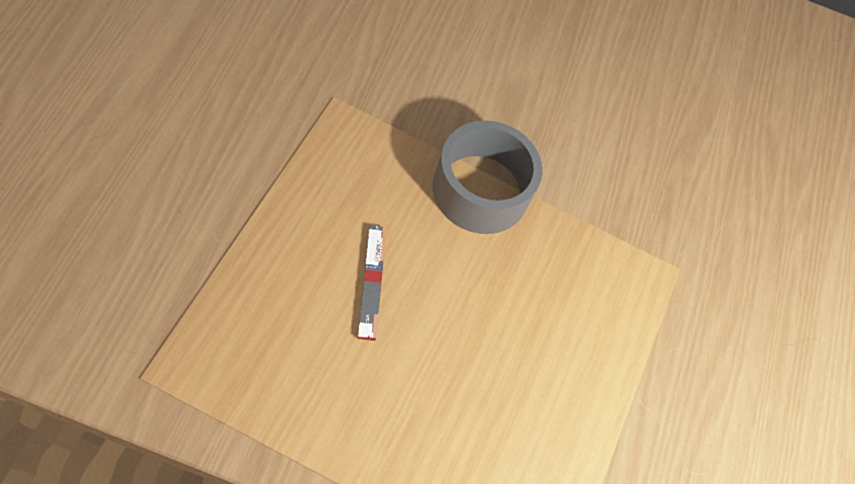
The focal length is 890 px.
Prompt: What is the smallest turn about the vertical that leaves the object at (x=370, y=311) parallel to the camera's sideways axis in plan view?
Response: 86 deg

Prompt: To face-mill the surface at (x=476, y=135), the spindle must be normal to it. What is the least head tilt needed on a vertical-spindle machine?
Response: 90 deg

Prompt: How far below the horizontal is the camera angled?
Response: 61 deg

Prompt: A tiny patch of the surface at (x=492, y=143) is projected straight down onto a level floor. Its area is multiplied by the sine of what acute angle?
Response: 0 deg

